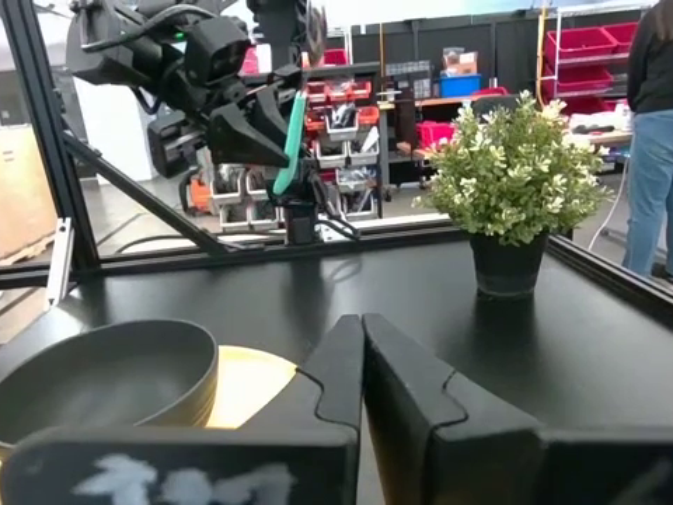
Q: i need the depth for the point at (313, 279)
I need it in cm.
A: The point at (313, 279) is at a depth of 62.7 cm.
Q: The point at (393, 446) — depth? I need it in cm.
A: From the viewpoint of this photo, the point at (393, 446) is 7.6 cm away.
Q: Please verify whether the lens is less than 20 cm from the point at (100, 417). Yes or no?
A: no
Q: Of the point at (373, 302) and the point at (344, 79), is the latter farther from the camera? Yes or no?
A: yes
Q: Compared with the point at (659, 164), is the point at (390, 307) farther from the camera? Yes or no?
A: no
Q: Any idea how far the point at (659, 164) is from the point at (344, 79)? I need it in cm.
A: As the crow flies, the point at (659, 164) to the point at (344, 79) is 149.6 cm.
